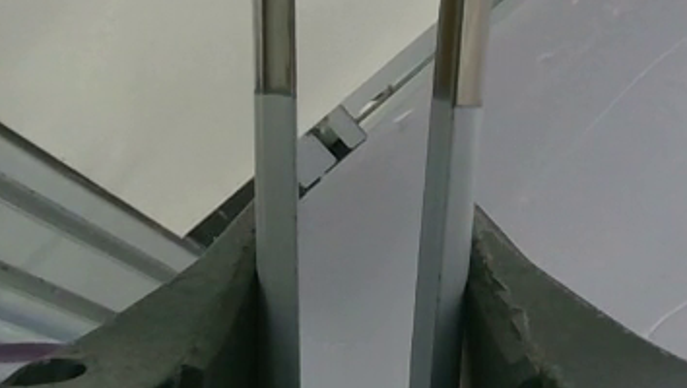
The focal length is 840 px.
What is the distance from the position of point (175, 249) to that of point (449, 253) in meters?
0.271

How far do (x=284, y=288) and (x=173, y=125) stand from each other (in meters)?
0.218

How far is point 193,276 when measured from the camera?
0.105 m

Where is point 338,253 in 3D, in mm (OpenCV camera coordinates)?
(-2, 30, 445)

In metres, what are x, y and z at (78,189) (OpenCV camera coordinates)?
(-0.096, -0.002, 0.310)

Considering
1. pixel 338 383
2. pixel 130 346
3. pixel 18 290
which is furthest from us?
pixel 338 383

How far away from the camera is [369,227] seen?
44.2 centimetres

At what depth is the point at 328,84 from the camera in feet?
1.132

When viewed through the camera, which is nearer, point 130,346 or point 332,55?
point 130,346

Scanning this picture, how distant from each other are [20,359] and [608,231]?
261 millimetres

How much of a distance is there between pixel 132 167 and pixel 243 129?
4.6cm

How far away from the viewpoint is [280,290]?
104mm

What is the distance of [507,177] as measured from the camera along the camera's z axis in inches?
16.64

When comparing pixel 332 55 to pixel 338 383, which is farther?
pixel 338 383

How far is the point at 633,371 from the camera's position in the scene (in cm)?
7.4

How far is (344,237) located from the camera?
1.466 ft

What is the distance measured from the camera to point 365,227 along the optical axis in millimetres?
444

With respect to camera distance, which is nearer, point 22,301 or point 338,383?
point 22,301

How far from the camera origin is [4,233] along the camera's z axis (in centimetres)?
30.5

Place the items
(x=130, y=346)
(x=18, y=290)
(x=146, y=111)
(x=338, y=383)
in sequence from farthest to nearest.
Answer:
1. (x=338, y=383)
2. (x=18, y=290)
3. (x=146, y=111)
4. (x=130, y=346)

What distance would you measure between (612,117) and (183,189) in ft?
0.700

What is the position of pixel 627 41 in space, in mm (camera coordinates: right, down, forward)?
(147, -79, 421)

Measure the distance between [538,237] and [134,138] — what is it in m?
0.200
